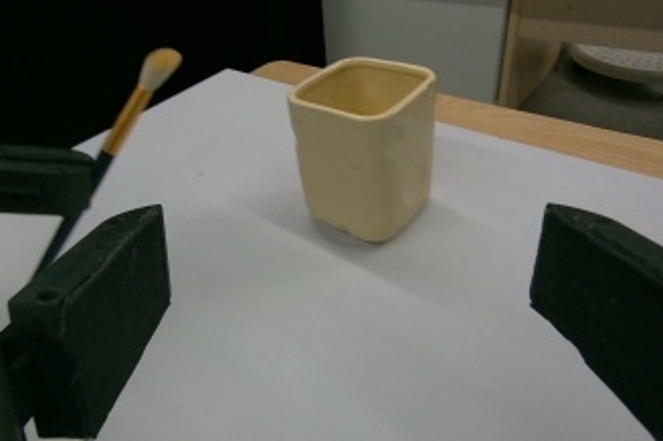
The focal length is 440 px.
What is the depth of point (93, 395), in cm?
6.6
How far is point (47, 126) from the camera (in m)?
1.22
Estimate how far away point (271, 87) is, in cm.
57.7
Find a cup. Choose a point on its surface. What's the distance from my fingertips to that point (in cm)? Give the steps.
Where the fingertips would meet: at (345, 231), depth ~ 11.2 cm
Cup: at (348, 172), depth ~ 28.7 cm
Forward = object depth - fingertip depth = 28.7 - 11.2 = 17.5 cm
Right of the fingertips ~ 1.7 cm
Down from the fingertips ~ -2.5 cm
Distance = sqrt(forward**2 + right**2 + down**2) = sqrt(17.5**2 + 1.7**2 + (-2.5)**2) = 17.8 cm
